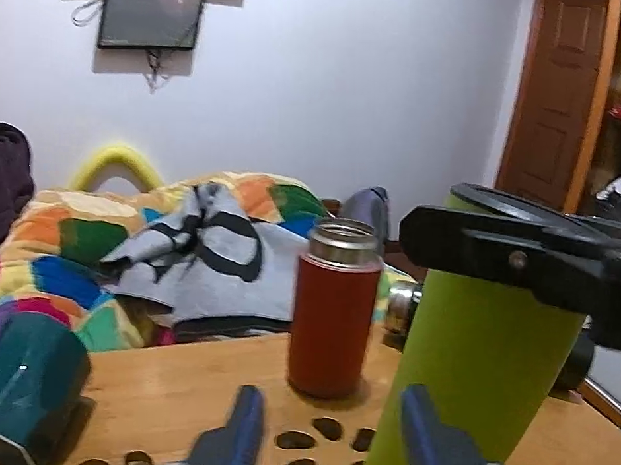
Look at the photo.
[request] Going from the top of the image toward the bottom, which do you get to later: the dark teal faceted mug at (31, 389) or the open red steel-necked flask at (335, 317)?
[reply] the dark teal faceted mug
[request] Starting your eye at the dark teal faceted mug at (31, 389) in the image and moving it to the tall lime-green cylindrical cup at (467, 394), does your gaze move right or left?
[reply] right
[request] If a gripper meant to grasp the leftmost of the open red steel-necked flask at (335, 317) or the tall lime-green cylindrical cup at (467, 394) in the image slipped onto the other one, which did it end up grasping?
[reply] the tall lime-green cylindrical cup
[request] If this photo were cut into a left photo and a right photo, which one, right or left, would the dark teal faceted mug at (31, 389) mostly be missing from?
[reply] right
